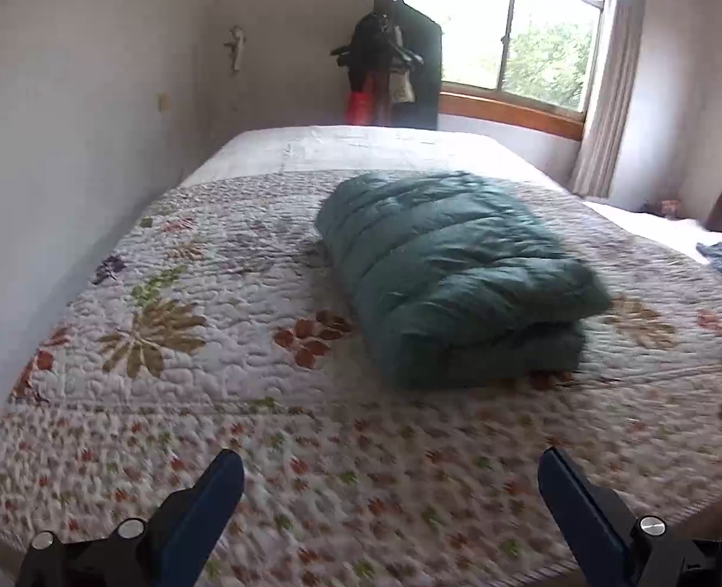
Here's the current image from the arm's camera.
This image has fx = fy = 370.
Straight-line distance, the point at (574, 105) to the point at (249, 70)? Answer in centimetres. Return JSON.
=> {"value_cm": 215.8}
Straight-line distance, the point at (545, 258) to the point at (304, 43)? Answer in centimetres. Return JSON.
=> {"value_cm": 205.6}
Straight-line distance, the point at (620, 529) to the point at (264, 194)? Answer in centimetres. Return JSON.
=> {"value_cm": 72.3}
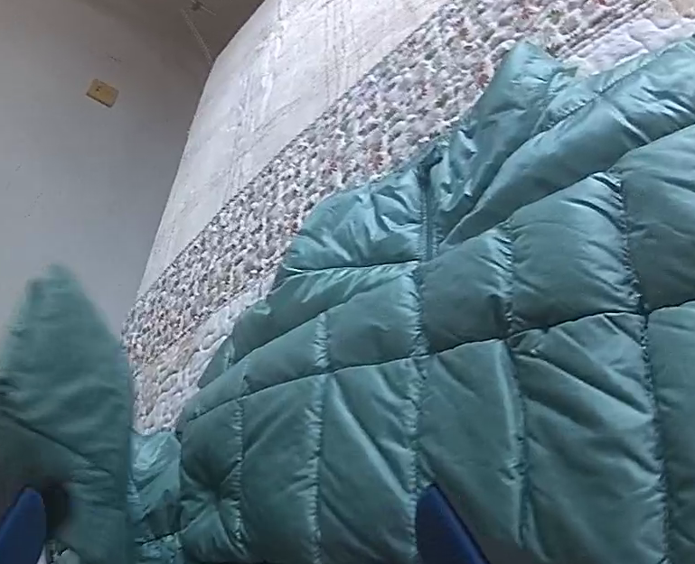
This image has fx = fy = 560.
Straight-line distance, the point at (332, 225) to the point at (644, 149)? Answer in centimetres. Return JSON.
=> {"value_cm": 20.6}
Straight-line distance, the point at (328, 491) to the point at (262, 447)? Answer in centimetres. Return JSON.
=> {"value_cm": 5.8}
Straight-line distance, the point at (122, 259) to the point at (80, 247)? Answer in centimetres. Return JSON.
=> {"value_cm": 11.9}
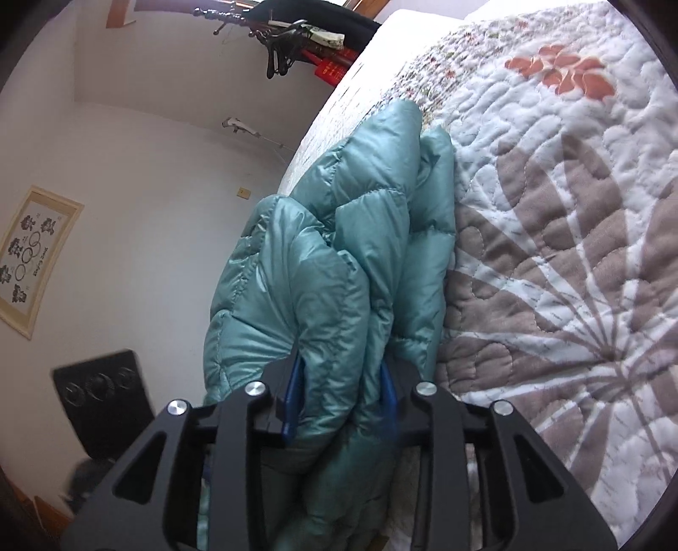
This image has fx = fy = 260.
Straight-line distance, the point at (486, 342) to the point at (252, 195)? Answer in centimetres. Return JSON.
=> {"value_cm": 187.5}
Straight-line distance, the point at (293, 354) to the point at (212, 203)? Answer in centimetres. Return JSON.
=> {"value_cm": 173.5}
Straight-line distance, the point at (181, 266) to the point at (283, 244)? Answer in centimetres. Return JSON.
=> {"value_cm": 143.1}
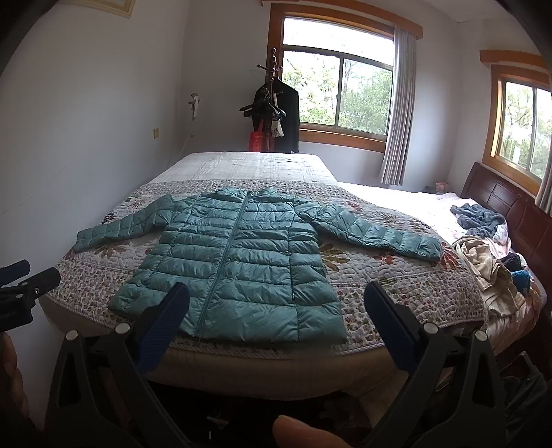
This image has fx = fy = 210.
Straight-line distance, the point at (221, 79) to the point at (330, 156)? Answer in centimetres. Return JSON.
=> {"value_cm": 150.8}
Straight-line distance, the point at (332, 162) to the point at (387, 154)? Answer in centimetres. Return JSON.
=> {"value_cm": 67.9}
Straight-line distance, the point at (207, 221) to the point at (202, 197)? Answer in centimetres. Return JSON.
=> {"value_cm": 17.1}
